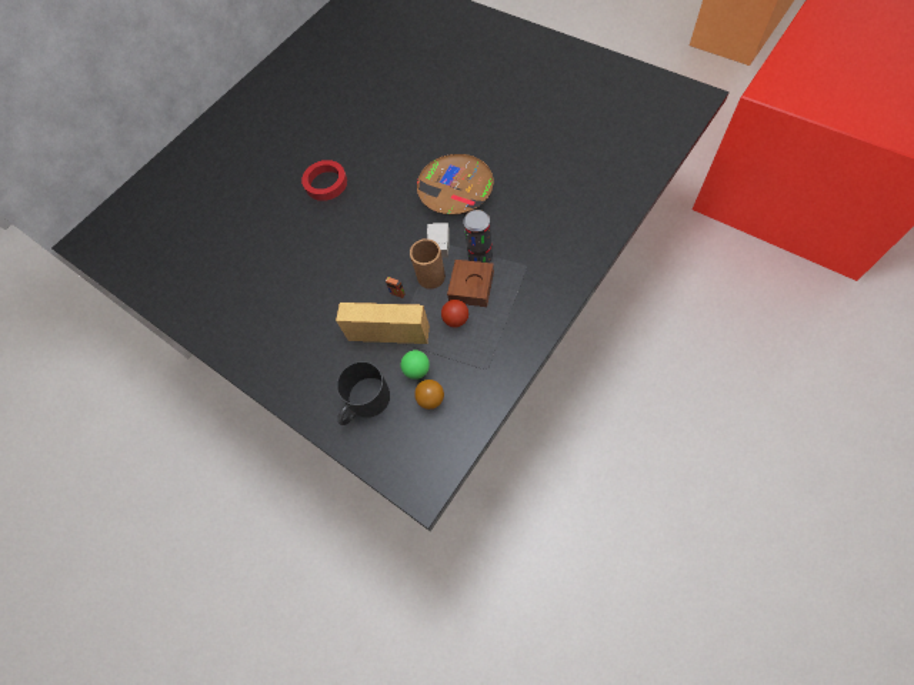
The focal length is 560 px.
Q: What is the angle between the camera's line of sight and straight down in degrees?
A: 26
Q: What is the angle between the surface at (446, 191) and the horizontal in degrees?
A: 0
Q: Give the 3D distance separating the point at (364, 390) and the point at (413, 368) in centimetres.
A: 11.7
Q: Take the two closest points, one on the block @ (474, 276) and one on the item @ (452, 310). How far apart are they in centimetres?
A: 1.1
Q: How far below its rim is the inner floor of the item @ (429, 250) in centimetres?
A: 9.1
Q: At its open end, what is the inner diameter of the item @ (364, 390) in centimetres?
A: 8.4
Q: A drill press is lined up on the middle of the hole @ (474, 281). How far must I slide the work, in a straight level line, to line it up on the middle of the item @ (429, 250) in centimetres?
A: 10.3
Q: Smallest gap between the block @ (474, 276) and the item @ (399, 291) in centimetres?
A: 9.8
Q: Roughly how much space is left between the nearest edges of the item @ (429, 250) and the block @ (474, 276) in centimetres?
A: 2.0
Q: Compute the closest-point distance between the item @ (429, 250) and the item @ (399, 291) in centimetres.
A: 3.8
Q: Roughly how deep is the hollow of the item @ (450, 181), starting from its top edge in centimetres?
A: 1.5
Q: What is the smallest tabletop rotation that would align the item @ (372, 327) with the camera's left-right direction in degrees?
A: 5
